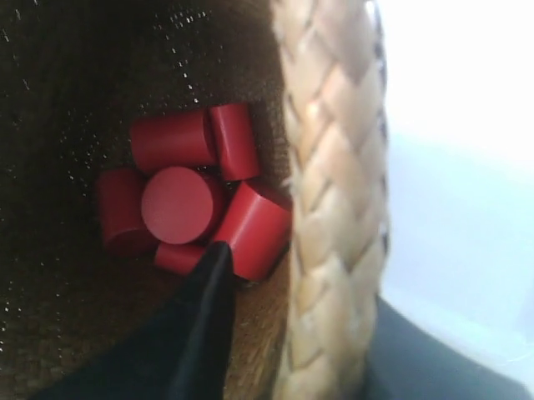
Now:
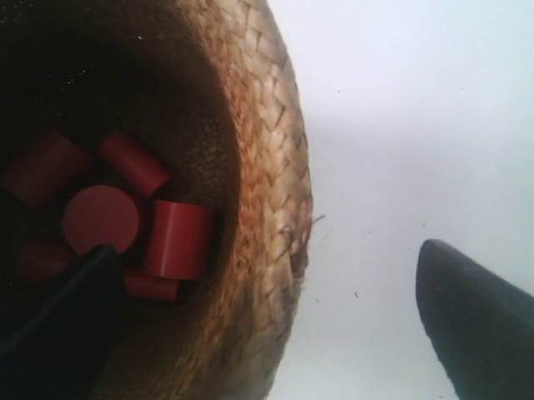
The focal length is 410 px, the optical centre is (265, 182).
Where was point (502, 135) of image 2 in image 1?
out of view
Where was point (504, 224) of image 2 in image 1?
out of view
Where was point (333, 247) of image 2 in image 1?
out of view
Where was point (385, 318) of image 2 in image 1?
out of view
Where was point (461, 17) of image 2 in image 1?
out of view
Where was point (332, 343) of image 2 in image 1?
out of view
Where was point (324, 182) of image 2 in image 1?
out of view
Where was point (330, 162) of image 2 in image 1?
out of view
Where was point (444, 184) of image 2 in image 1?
out of view
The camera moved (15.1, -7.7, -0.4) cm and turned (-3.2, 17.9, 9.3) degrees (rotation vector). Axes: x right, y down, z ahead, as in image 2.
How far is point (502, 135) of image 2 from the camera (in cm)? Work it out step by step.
Match in image 1: out of view, so can't triangulate
Depth by eye: about 38.5 cm
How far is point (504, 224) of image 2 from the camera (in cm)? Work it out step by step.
Match in image 1: out of view, so can't triangulate
Depth by eye: about 37.3 cm
